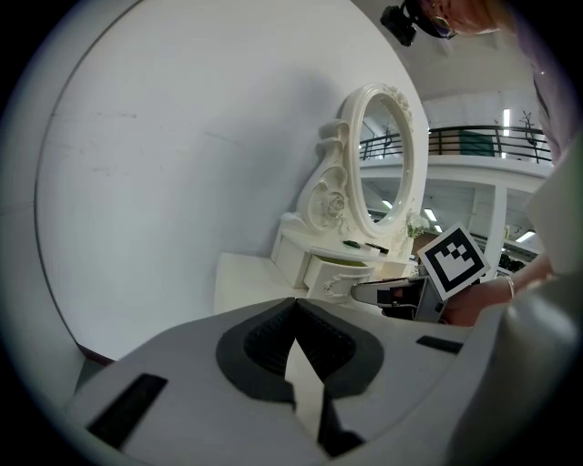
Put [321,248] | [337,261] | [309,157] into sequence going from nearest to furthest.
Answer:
[321,248], [337,261], [309,157]

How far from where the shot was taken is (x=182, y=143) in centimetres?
21.4

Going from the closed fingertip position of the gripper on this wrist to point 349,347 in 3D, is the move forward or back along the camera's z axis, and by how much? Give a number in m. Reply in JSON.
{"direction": "back", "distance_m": 0.061}

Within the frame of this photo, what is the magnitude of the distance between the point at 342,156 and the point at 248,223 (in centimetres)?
30.5

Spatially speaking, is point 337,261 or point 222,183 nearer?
point 337,261

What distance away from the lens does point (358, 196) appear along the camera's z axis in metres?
0.382

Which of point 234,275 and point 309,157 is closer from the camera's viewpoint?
point 234,275

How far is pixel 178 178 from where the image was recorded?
22.8cm

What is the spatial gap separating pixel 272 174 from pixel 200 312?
0.406 metres

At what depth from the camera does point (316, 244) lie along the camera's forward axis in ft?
0.797

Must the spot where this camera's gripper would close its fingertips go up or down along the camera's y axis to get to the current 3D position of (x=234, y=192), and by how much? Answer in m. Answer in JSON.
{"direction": "up", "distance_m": 0.141}

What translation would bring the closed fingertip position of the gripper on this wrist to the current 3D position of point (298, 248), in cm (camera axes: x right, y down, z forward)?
(0.0, -2.1, 13.5)

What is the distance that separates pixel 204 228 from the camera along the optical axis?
10.82 inches

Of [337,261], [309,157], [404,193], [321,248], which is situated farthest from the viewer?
[404,193]

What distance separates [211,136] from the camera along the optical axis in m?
0.239

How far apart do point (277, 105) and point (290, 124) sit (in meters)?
0.062

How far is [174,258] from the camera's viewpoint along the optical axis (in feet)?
0.829

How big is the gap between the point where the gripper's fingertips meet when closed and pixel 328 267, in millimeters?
104

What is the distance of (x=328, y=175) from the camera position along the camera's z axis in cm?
33.3

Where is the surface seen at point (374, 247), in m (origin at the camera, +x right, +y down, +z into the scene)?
(0.299, 0.060, 0.461)

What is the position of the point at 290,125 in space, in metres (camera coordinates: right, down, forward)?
(-0.009, -0.278, 0.307)

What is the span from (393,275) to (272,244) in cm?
55.9

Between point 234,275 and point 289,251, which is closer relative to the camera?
point 234,275

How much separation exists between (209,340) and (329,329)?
0.059 meters

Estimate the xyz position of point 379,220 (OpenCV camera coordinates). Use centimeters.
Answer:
(37.9, -4.5, 54.9)

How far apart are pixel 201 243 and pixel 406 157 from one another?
0.952 meters

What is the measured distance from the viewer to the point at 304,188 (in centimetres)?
33.7
